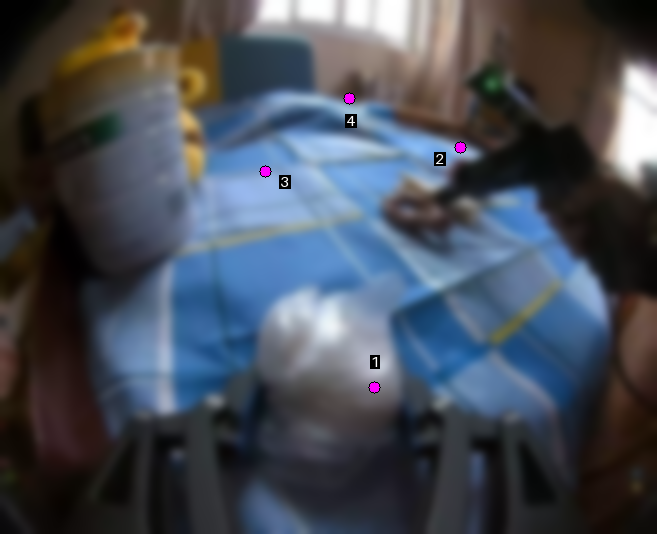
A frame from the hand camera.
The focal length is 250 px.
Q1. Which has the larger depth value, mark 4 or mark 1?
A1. Mark 4.

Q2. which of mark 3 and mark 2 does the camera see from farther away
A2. Mark 2.

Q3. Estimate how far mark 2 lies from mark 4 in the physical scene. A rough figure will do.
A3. ~0.79 m.

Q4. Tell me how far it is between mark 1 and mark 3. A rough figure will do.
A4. ~0.29 m.

